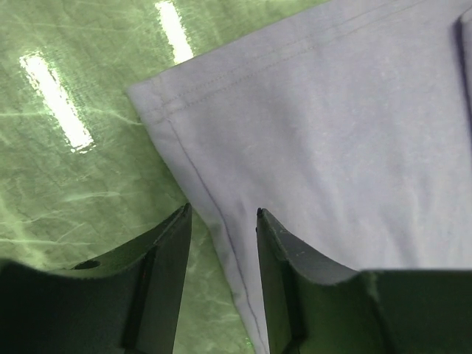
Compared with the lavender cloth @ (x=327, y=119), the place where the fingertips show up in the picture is lower.
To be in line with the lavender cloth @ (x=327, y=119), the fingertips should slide 63 mm right.
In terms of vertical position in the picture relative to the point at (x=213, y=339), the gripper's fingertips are further up.
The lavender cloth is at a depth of 180 mm.
